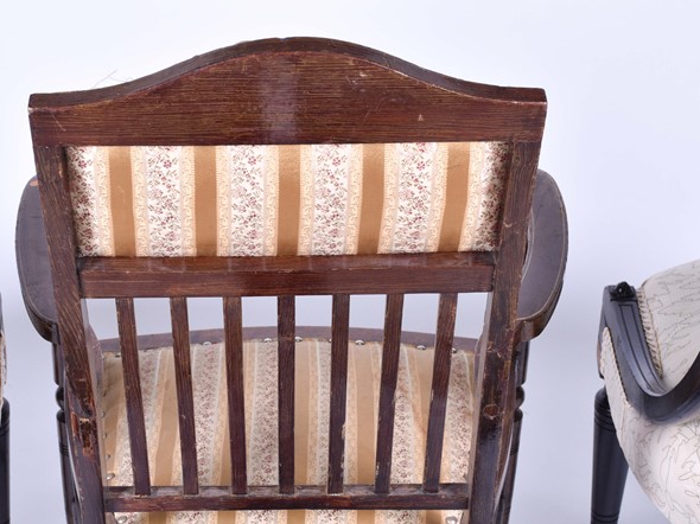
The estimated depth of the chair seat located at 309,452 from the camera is two hundred forty-nine centimetres.
